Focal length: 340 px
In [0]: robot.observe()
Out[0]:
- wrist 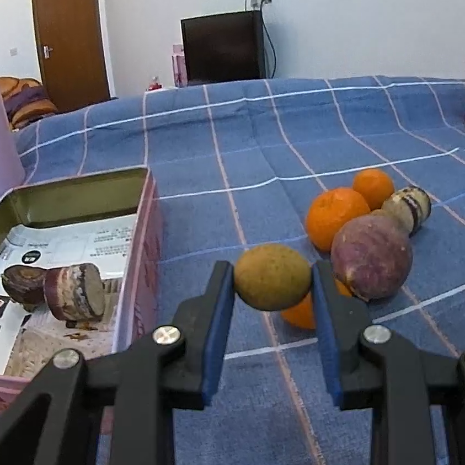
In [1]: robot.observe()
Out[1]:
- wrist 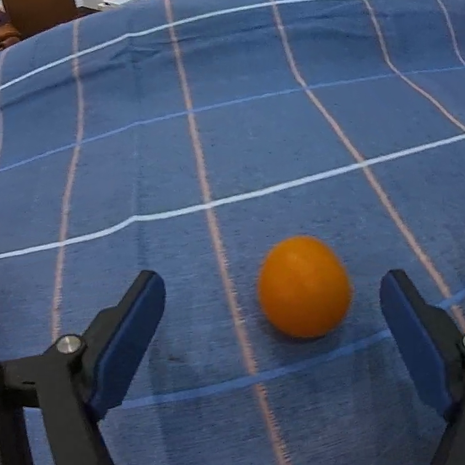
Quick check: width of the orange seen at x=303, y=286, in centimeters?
3.4

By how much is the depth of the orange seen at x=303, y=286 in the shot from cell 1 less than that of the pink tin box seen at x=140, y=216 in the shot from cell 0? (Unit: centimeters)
9.0

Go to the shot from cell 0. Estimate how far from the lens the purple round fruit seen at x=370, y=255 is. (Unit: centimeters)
17.2

